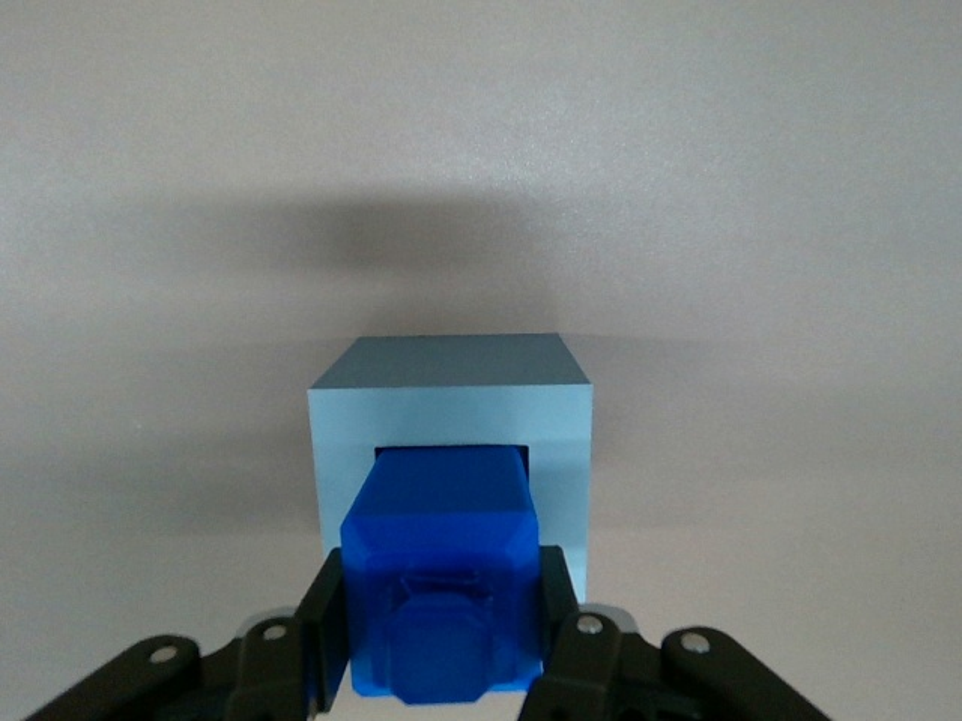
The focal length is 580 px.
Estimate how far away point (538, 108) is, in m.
0.238
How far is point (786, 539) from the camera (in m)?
0.283
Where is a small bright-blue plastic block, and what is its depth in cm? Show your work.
Location: (439, 529)
Edges: (344, 578), (538, 571)
Size in pixels = sqrt((538 - 344)^2 + (578 - 571)^2) = 194 px
Real size: about 4.4 cm
Depth = focal length * real size / size in pixels = 580 * 4.4 / 194 = 13.2 cm
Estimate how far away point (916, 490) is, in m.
0.278
